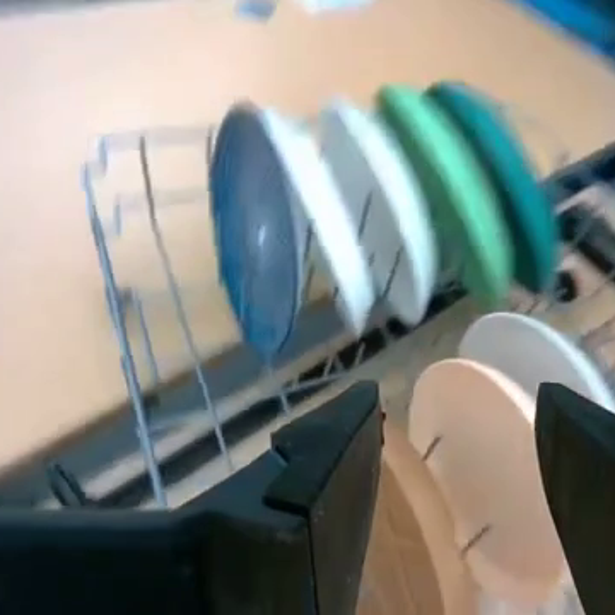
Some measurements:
Q1. How far forward must the end effector still travel before its fingertips draw level with the green plate at [460, 193], in millimeters?
A1. 329 mm

Q2. Does the green plate at [460, 193] sit on the left-hand side of the gripper in this picture? Answer yes or no.
A2. no

Q3. With respect to the gripper, is the white plate at [323, 216] located on the left or on the right?
A3. left

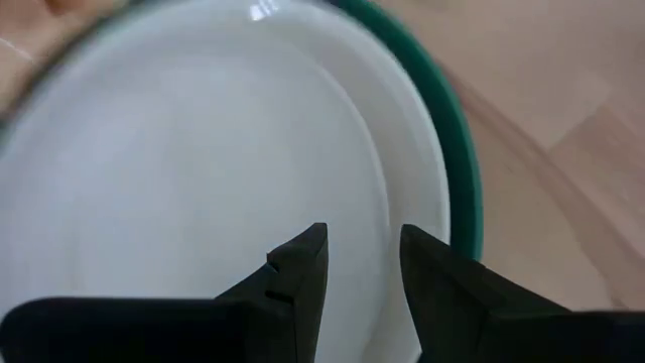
Q4. How far forward must the end effector still travel before its fingertips draw level with the white plate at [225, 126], in millimeters?
A4. 72 mm

Q5. Does the white plate sit on the left-hand side of the gripper in this picture? Answer yes or no.
A5. yes

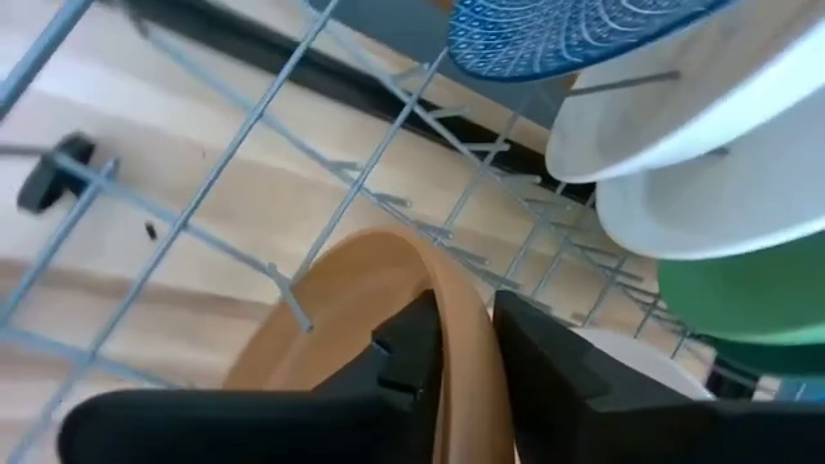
Q6. How far forward must the end effector still travel before its fingertips draw level with the white plate at [743, 219], in millimeters?
A6. 73 mm

Q7. Does the white plate at [743, 219] sit on the left-hand side of the gripper in this picture? Answer yes or no.
A7. no

